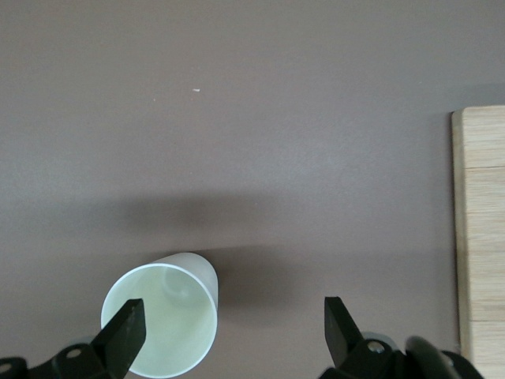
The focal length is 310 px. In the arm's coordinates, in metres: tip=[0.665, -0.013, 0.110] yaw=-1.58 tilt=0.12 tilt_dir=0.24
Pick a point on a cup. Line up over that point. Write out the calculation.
Cup: at (176, 286)
Where the gripper would land: (245, 257)
Gap right in the image ≈ -0.063 m
Gap up in the image ≈ -0.027 m
Image right, in the arm's axes = (cos(yaw), sin(yaw)) = (cos(-1.58), sin(-1.58)) = (-0.009, -1.000)
Image up, in the arm's axes = (-sin(yaw), cos(yaw)) = (1.000, -0.009)
Move = gap right · image right + gap up · image up = -0.063 · (-0.009, -1.000) + (-0.027) · (1.000, -0.009) = (-0.026, 0.063) m
New position = tip + move = (0.665, -0.013) + (-0.026, 0.063) = (0.639, 0.050) m
Distance to move = √((-0.026)² + 0.063²) = 0.068 m
Lined up already (within 0.02 m)? 0.068 ≥ 0.02, so no
